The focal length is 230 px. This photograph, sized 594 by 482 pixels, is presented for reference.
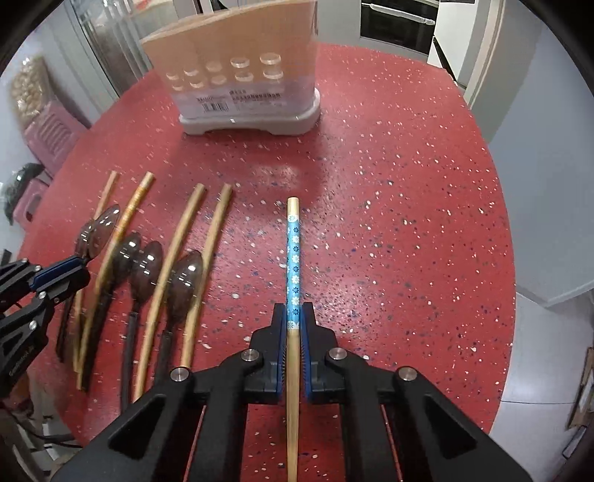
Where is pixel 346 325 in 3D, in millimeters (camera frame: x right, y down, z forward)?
(32, 41, 123)

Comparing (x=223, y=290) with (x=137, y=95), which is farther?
(x=137, y=95)

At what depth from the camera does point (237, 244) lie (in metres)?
0.148

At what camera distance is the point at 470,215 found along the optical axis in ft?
0.458

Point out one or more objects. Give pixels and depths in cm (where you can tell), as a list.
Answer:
- blue-patterned chopstick (293, 244): 13.6 cm
- pink stool (51, 129)

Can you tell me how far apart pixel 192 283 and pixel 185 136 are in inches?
6.62

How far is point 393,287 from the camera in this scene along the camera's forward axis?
0.127 metres

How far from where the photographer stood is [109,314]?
5.37 inches

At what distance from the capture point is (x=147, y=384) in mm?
116

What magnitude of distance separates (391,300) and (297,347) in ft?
0.201

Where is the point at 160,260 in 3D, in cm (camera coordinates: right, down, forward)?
(-9.7, 0.5, 14.9)

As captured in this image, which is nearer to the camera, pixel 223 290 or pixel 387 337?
pixel 387 337

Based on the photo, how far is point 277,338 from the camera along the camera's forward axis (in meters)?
0.088

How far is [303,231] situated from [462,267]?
11.6 cm

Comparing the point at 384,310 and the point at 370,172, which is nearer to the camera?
the point at 384,310

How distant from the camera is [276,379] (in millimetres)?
68

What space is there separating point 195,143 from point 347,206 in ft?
0.535

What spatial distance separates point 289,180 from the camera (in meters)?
0.165
